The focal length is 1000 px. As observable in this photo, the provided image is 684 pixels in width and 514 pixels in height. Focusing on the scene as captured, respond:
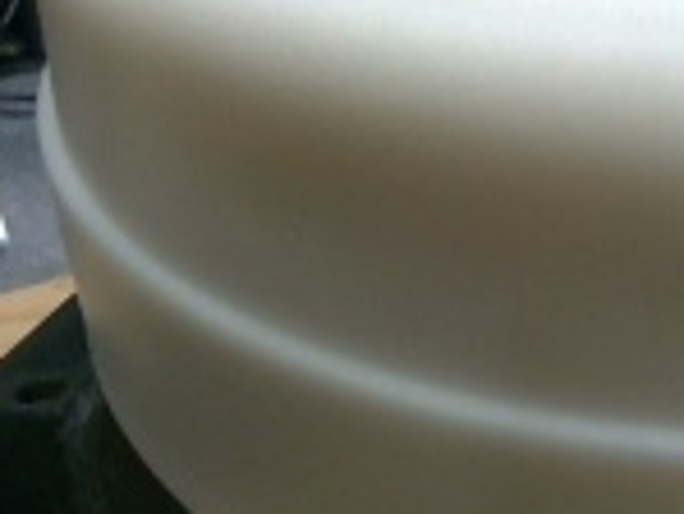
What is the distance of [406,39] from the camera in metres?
0.04

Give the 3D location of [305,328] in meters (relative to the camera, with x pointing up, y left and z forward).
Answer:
(-0.003, 0.002, 0.050)

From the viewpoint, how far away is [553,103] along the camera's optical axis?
0.127ft

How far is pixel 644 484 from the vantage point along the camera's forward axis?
0.145 ft

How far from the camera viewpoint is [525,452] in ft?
0.15

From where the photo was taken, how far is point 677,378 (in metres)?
0.04

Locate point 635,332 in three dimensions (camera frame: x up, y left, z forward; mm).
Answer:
(-3, -13, 41)

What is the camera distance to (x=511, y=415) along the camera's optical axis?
0.04 metres

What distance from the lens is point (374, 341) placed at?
0.156ft

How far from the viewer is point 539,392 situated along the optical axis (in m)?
0.04

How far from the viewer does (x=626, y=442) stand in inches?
1.72

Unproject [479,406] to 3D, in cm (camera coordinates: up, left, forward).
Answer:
(-0.7, -0.6, 4.6)
